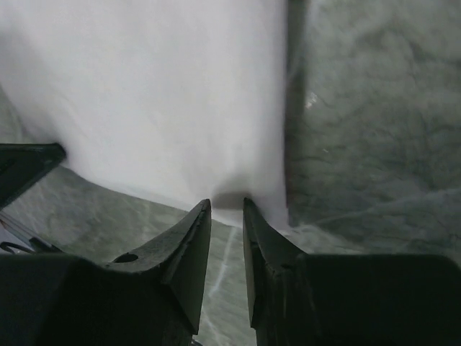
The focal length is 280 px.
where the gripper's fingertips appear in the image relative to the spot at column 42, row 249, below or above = above
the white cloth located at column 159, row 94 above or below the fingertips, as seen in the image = above
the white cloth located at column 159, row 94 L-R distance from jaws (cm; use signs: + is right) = -3.4
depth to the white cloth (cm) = 14.5
